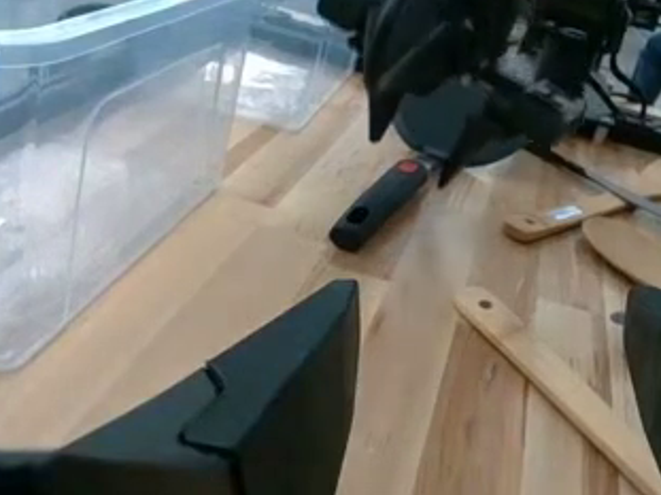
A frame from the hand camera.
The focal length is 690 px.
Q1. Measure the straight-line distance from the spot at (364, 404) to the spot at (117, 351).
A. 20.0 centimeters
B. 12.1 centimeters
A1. B

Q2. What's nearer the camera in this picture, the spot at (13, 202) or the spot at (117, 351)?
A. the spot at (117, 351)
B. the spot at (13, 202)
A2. B

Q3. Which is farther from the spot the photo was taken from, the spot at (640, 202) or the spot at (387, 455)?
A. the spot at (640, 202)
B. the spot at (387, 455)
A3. A

